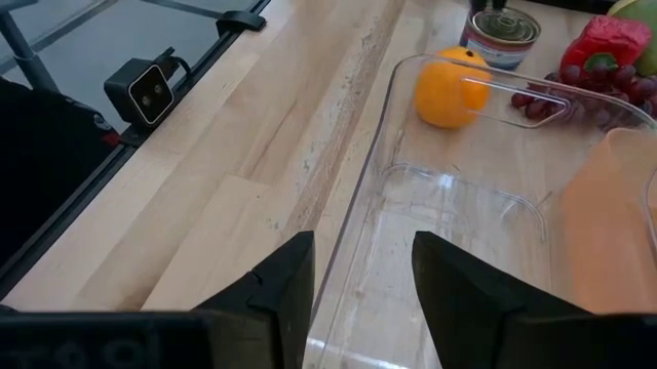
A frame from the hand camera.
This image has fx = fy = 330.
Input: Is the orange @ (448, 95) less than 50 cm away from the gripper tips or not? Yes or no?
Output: yes
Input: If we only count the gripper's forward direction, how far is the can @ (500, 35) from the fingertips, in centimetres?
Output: 29.7 cm
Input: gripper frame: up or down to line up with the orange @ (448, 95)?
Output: up
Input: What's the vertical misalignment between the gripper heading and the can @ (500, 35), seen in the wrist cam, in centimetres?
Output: up 8.3 cm
